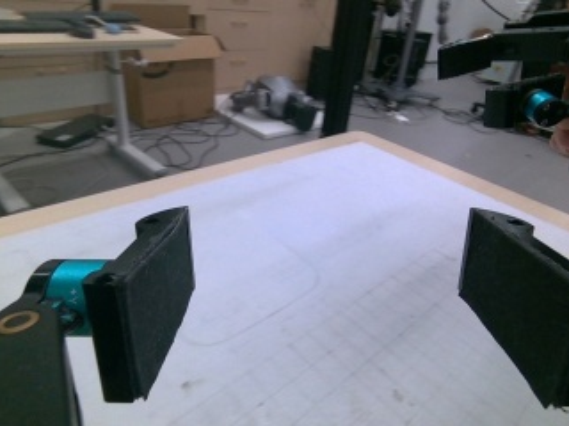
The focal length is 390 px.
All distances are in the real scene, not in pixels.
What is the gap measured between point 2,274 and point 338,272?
300mm

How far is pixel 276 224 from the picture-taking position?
1.445 ft

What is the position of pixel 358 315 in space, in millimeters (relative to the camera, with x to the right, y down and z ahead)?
(64, 88, 332)

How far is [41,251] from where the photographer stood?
0.36 metres

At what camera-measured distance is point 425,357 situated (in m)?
0.30

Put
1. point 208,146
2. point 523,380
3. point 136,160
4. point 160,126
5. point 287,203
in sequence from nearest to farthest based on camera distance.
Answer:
point 523,380 < point 287,203 < point 136,160 < point 208,146 < point 160,126

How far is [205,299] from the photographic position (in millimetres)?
332

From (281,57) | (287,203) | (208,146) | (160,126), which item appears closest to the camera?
(287,203)

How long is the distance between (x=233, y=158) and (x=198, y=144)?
0.27m

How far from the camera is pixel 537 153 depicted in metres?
2.69

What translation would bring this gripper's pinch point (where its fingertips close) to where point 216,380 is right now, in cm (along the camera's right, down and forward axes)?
(-5.8, 10.9, 15.3)

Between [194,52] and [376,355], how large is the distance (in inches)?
92.99

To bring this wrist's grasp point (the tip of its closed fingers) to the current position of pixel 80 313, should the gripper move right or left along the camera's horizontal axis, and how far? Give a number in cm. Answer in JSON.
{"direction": "left", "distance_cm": 5.1}

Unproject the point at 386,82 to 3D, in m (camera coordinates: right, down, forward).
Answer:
(0.960, -1.227, 3.598)

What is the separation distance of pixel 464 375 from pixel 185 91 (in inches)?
95.75

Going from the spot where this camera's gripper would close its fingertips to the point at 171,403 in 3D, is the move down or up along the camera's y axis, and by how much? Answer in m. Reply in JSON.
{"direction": "down", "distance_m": 0.116}

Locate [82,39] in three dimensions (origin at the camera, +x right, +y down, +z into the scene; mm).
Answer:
(-687, -592, 1317)

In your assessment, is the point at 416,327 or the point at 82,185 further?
the point at 82,185

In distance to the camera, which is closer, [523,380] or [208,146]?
[523,380]

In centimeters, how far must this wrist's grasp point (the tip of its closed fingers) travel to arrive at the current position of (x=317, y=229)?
32.7

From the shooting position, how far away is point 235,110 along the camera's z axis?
8.813 ft

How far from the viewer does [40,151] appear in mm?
1974

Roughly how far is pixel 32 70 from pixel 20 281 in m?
1.73

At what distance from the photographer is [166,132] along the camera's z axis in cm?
235.5

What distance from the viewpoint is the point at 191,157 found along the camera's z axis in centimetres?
209.7

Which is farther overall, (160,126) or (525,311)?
(160,126)

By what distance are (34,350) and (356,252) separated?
37.1cm
